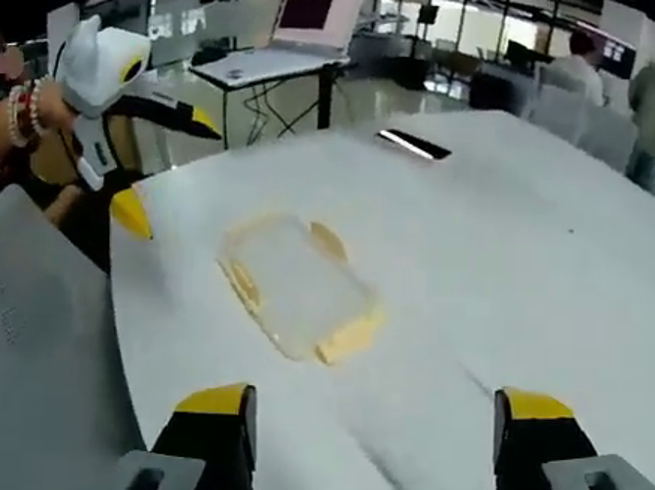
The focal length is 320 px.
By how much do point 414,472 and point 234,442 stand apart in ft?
0.549

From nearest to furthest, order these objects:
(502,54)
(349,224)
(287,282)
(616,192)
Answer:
1. (287,282)
2. (349,224)
3. (616,192)
4. (502,54)

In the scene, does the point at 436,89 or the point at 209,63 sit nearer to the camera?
the point at 209,63

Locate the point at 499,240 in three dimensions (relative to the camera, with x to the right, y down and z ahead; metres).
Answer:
(0.226, -0.007, 0.375)

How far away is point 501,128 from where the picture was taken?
0.785 metres

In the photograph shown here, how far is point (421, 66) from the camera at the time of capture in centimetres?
425.5

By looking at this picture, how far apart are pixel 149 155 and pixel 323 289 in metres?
2.215

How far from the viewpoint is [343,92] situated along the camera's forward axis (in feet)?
12.730

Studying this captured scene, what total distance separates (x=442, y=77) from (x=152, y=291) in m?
5.063

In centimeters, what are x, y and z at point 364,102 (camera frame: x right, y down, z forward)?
(41.2, -171.5, 353.1)

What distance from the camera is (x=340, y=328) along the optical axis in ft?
0.849

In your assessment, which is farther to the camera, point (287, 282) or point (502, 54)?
point (502, 54)

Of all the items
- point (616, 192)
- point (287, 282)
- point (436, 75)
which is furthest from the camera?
point (436, 75)

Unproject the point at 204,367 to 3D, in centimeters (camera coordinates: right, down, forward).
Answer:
(-10.6, 10.2, 24.0)

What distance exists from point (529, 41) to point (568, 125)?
12.052 feet

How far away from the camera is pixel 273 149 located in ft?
1.865

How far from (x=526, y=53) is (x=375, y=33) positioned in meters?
2.436

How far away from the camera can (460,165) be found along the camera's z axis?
54.4 centimetres

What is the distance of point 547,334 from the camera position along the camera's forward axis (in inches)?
10.16

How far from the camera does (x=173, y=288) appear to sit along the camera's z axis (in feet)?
1.004

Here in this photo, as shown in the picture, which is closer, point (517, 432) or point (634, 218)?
point (517, 432)

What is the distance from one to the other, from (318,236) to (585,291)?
34.0 centimetres

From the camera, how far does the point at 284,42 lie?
0.720 m
